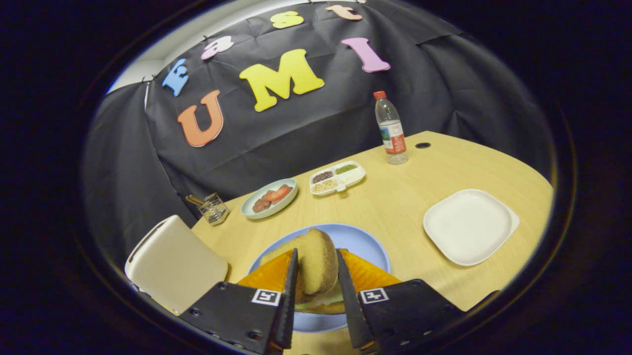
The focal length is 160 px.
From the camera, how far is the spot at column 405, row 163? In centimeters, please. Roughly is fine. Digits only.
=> 42
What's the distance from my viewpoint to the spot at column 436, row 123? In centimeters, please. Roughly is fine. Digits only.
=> 65
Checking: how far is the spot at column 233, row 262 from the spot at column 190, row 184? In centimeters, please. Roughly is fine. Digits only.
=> 76
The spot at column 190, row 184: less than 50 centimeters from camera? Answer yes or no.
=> No.
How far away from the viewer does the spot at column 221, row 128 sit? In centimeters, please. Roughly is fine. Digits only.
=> 64
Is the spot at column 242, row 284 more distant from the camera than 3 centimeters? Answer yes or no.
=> Yes.
